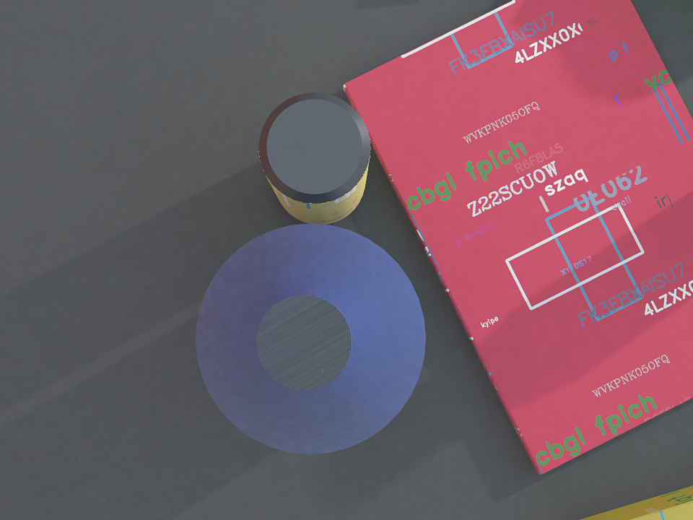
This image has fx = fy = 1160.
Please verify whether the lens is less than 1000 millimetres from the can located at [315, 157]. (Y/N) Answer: Y
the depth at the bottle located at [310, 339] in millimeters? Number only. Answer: 366
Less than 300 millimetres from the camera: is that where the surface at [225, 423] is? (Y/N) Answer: N
